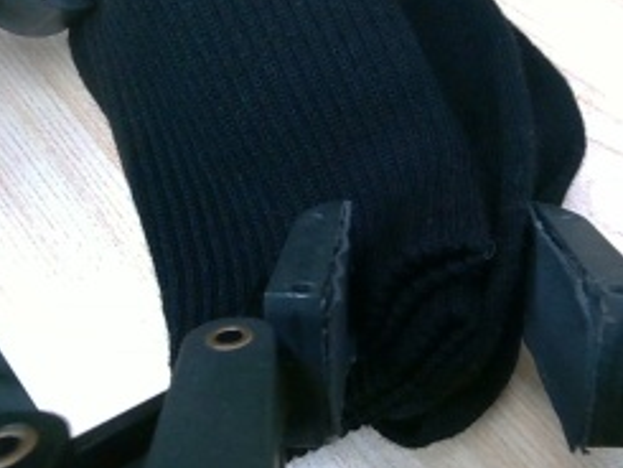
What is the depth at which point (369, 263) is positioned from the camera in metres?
0.095

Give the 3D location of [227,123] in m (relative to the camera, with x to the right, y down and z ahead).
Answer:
(-0.016, -0.021, 0.109)

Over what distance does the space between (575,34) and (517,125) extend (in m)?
0.049

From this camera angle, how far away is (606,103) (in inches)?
4.63

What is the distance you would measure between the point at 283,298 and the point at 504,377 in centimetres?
4.6

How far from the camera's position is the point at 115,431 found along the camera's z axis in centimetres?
6.6

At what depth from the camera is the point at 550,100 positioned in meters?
0.100

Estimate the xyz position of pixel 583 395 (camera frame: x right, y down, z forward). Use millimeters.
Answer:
(36, 21, 69)

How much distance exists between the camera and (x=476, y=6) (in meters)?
0.103

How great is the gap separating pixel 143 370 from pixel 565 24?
132 millimetres

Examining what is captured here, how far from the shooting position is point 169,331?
11.1 cm

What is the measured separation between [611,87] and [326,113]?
6.9 cm

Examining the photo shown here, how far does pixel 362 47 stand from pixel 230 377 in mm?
66

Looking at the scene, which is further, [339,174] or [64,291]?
[64,291]

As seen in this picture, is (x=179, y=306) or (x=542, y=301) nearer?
(x=542, y=301)

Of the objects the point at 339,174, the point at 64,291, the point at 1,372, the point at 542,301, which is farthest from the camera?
the point at 1,372

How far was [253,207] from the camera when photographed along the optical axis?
10.8 centimetres

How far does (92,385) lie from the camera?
0.473 ft

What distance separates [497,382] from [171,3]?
9.5 centimetres

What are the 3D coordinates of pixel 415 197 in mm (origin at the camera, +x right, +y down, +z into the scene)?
(18, -6, 96)

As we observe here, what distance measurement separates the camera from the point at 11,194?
0.163 metres

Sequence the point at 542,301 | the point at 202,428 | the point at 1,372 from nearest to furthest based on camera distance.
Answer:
the point at 202,428
the point at 542,301
the point at 1,372

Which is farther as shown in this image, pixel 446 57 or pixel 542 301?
pixel 446 57
